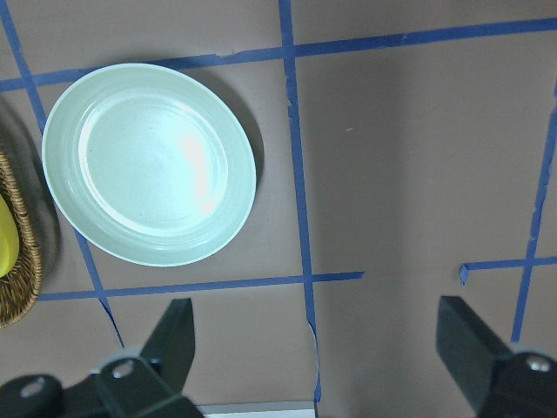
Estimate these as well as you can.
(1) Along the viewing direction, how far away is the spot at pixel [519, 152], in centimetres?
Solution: 38.4
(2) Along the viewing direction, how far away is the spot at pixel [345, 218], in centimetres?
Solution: 41.6
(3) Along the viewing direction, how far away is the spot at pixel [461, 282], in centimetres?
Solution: 44.3
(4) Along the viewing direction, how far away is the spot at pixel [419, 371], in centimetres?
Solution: 50.1
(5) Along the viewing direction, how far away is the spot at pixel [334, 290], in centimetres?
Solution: 45.3
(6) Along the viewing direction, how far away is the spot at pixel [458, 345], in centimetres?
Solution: 12.7
